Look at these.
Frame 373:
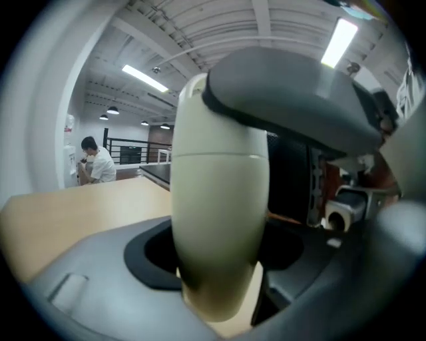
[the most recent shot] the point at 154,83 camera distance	154.3 cm
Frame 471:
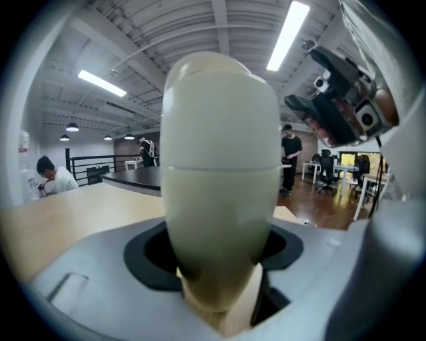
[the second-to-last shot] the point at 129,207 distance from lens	36.6 cm
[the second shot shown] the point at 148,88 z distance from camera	210.3 cm
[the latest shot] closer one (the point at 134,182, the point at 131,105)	the point at 134,182
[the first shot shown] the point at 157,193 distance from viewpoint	55.5 cm
